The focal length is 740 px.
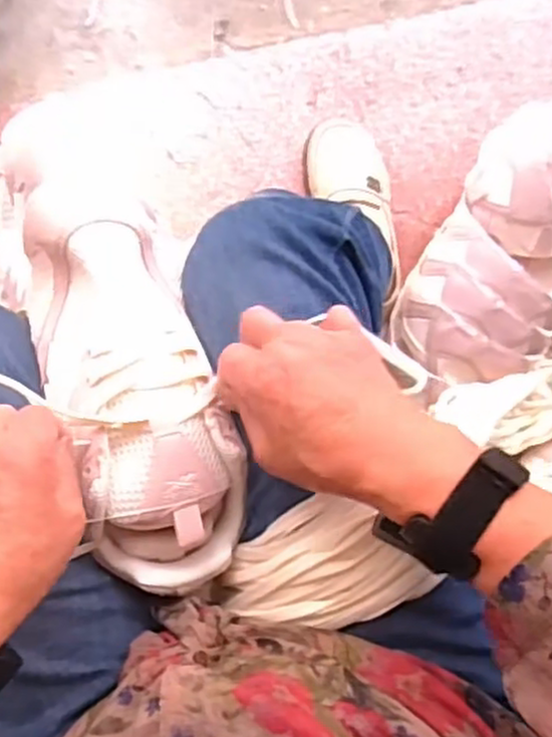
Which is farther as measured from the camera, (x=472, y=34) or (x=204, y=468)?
(x=472, y=34)

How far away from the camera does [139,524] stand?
40.0 cm

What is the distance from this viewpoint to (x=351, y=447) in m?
0.339

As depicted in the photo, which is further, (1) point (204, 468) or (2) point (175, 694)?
(1) point (204, 468)

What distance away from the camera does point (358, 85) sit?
0.944 m

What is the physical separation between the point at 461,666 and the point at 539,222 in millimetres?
517

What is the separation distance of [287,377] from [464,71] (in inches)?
27.98

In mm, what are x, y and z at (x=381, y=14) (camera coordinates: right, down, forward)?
(116, -380, 953)

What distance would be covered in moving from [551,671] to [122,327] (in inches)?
10.75

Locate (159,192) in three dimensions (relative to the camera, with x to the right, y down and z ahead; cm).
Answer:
(-13.4, -18.7, 89.8)

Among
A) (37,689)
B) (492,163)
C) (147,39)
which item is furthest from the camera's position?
(147,39)

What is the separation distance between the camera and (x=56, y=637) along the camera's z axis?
0.391 metres

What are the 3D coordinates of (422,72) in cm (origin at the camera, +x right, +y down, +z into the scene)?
(16.3, -32.0, 95.1)

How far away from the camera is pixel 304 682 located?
33.2 cm

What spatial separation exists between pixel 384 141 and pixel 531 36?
0.638 ft

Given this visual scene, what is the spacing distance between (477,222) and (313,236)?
0.388 meters

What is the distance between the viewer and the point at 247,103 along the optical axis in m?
0.927

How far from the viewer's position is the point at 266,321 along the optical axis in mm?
398

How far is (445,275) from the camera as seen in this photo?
788mm

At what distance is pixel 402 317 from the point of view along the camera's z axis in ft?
2.681

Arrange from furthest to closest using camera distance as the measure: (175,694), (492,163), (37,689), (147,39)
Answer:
(147,39), (492,163), (37,689), (175,694)

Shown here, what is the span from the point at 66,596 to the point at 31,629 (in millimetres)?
26
